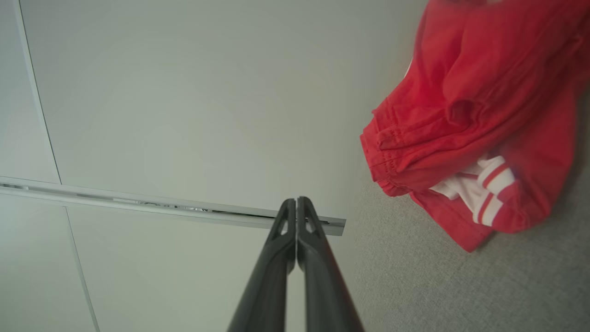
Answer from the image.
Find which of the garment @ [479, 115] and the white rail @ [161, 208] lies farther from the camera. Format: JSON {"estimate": "white rail"}
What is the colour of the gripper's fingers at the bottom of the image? Dark grey
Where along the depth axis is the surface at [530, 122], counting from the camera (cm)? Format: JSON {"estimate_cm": 12.5}
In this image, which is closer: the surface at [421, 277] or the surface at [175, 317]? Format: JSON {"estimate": "surface at [421, 277]"}
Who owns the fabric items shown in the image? The owner of the fabric items cannot be determined from the photo.
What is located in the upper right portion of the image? Crumpled clothing
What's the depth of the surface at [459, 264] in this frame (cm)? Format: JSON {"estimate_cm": 17.1}
